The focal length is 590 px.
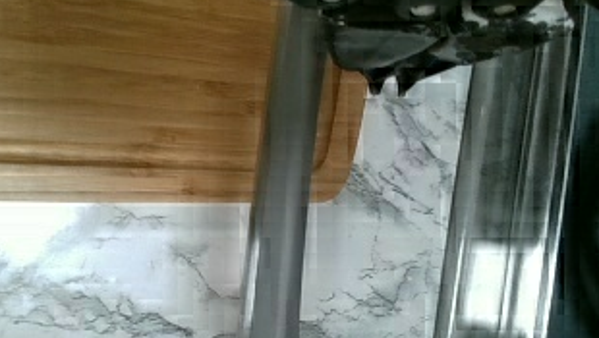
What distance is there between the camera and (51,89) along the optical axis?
9.32 inches

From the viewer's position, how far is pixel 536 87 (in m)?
0.32

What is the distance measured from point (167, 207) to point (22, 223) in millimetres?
61

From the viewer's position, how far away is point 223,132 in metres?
0.27

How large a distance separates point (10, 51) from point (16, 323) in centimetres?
11.3

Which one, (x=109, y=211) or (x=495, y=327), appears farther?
(x=495, y=327)

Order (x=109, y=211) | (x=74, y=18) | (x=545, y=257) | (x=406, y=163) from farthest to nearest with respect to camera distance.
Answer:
1. (x=406, y=163)
2. (x=545, y=257)
3. (x=109, y=211)
4. (x=74, y=18)

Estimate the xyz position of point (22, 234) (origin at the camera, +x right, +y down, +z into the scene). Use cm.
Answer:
(-11.7, 2.8, 25.0)

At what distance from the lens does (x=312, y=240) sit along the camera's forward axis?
0.31 m

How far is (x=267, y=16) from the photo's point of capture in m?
0.28

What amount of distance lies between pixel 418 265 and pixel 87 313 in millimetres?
175

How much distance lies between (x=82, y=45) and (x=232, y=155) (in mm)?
78

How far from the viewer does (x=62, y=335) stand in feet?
0.84

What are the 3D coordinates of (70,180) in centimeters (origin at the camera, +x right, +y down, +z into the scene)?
(-9.3, 0.5, 24.0)

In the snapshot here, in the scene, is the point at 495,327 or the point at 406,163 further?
the point at 406,163

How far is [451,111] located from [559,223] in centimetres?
8.5

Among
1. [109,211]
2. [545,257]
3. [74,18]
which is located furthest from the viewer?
[545,257]

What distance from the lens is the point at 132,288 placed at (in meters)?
0.27

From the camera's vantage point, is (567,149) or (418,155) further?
(418,155)

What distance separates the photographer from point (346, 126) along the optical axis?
293mm

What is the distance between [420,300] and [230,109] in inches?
6.08

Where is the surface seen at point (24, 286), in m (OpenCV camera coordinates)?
(-0.117, 0.050, 0.251)

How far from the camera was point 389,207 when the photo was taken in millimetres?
325
